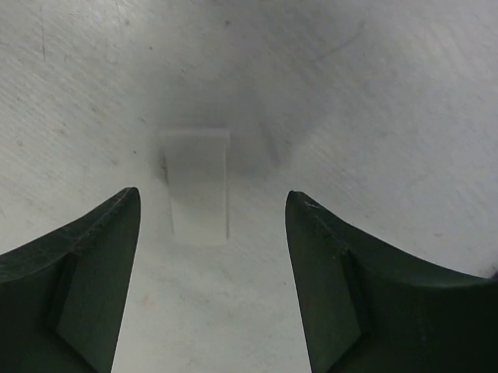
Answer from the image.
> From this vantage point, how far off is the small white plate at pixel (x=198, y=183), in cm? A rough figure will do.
Roughly 17 cm
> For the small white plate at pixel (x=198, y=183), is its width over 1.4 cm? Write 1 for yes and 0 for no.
1
